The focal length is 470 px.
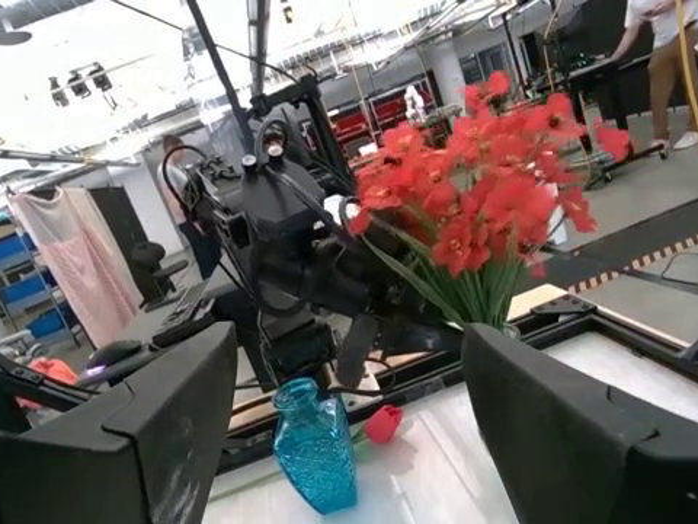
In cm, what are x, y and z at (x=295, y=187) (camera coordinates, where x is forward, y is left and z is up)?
(37.1, 4.3, 5.9)

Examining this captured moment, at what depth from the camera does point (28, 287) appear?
4.877m

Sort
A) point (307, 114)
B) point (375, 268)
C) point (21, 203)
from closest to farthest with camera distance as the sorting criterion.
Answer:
point (375, 268) < point (307, 114) < point (21, 203)

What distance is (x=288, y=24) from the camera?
4.880m

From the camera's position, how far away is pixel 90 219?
14.157 ft

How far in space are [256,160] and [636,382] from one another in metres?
0.445

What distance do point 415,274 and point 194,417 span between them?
29.8cm

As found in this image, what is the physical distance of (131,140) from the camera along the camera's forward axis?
471.1cm

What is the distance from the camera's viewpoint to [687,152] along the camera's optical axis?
175.78 inches

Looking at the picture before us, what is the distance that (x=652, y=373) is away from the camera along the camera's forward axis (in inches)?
20.35

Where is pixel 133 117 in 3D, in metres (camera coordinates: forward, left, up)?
(4.663, 2.231, 1.495)

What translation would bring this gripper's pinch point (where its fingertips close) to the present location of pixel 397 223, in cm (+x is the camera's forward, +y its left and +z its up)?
(24.4, -3.4, 4.8)

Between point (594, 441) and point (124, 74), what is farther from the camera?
point (124, 74)

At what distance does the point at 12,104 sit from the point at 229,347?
5.431 meters

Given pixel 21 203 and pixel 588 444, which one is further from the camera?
pixel 21 203

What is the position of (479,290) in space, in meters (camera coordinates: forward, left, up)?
(0.329, -0.088, -0.019)

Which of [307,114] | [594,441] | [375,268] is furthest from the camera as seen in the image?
[307,114]

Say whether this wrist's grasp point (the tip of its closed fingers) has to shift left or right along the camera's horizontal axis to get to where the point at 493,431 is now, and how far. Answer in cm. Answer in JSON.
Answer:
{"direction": "right", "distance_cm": 2.7}

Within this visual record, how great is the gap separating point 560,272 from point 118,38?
4.476 m

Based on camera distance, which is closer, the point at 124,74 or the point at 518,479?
the point at 518,479

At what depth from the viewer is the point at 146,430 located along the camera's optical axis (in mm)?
59

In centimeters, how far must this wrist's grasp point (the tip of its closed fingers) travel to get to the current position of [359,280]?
29.7

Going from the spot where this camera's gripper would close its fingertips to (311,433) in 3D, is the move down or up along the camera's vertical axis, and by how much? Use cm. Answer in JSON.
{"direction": "down", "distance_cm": 14.0}

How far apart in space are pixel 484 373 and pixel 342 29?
551.5cm

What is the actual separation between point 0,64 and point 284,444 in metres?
4.963

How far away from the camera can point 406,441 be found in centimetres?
53.9

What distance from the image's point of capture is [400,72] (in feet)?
17.203
